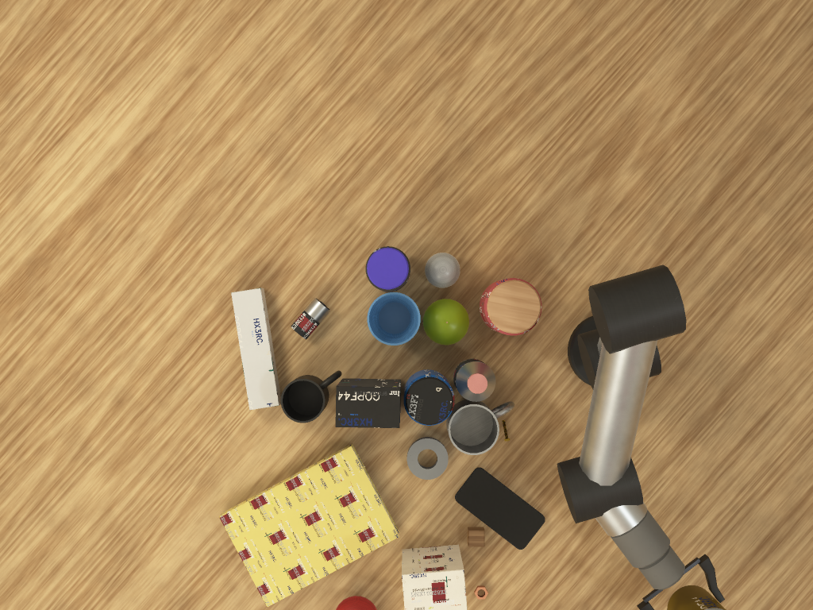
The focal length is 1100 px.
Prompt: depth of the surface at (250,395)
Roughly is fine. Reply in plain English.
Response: Approximately 1.8 metres.

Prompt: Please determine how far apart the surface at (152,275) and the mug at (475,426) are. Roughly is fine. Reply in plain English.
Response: Approximately 0.6 metres.

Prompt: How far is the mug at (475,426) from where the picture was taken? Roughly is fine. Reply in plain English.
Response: 1.8 metres.

